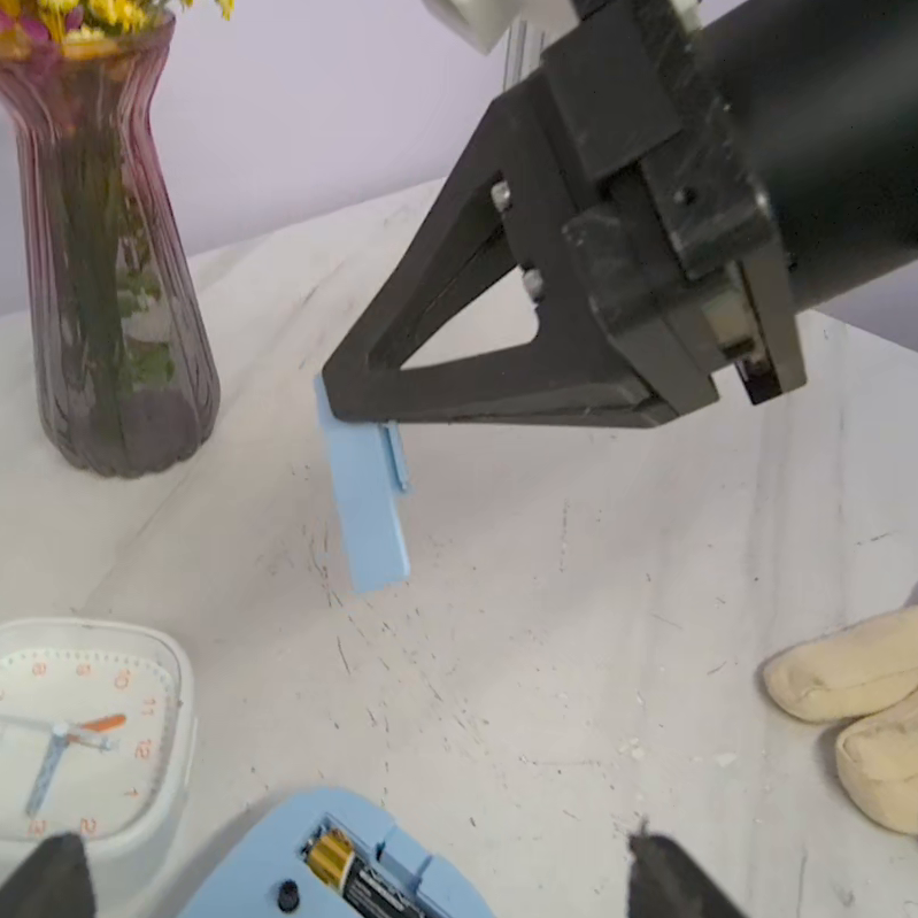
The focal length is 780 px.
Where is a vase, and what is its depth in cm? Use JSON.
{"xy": [120, 340], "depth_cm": 39.6}
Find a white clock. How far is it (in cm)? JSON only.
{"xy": [58, 732], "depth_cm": 27.7}
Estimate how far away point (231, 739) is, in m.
0.32
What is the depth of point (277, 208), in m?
0.72
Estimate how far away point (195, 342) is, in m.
0.43
